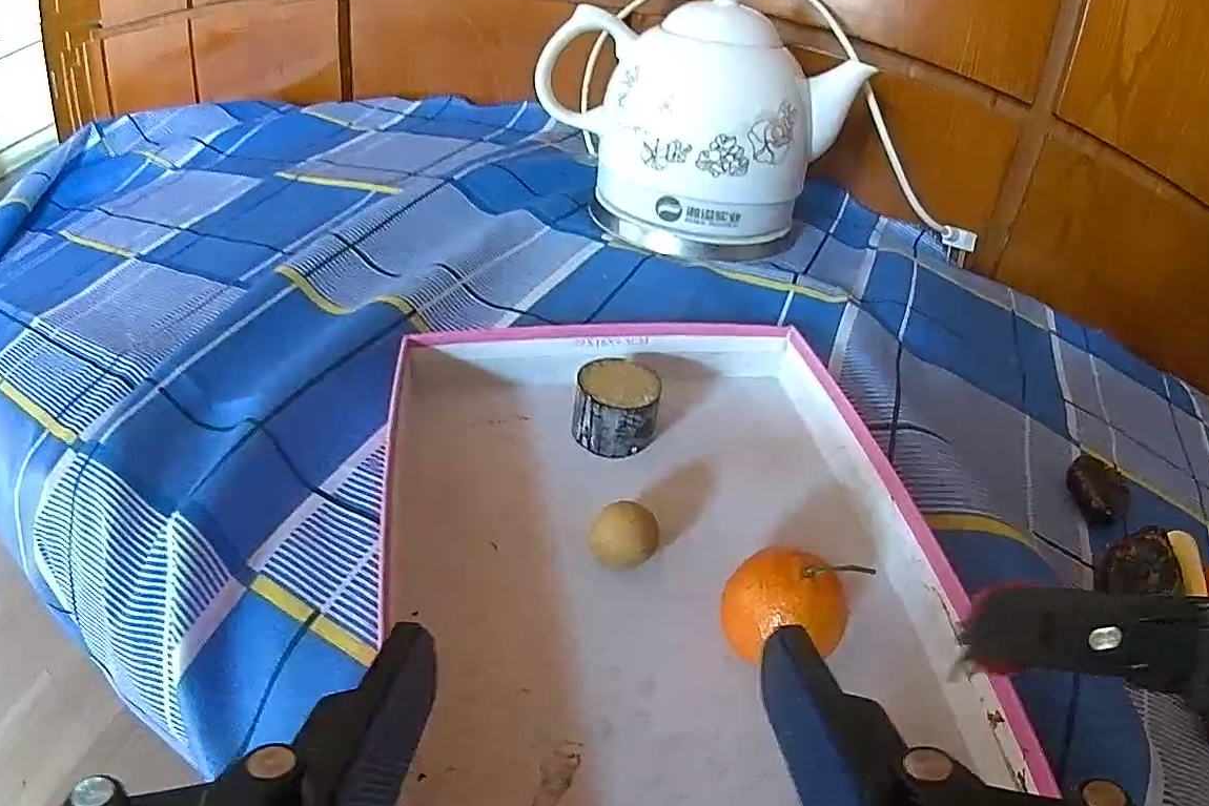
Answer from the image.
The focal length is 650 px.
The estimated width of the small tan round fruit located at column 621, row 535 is 2.4 cm.
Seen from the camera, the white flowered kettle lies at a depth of 35.6 cm.
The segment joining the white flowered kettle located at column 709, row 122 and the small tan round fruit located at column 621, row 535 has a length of 28.0 cm.
